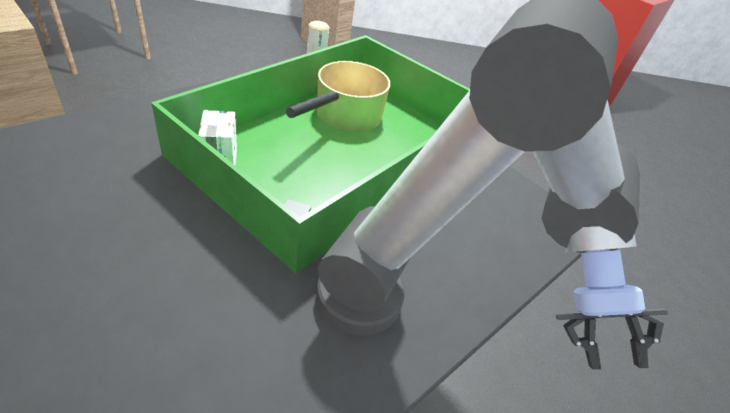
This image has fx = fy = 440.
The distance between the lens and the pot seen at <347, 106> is 39.4 inches.
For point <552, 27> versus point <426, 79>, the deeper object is point <426, 79>.
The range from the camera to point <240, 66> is 102.5 inches.
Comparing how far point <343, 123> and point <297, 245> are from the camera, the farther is point <343, 123>.
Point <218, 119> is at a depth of 33.4 inches.
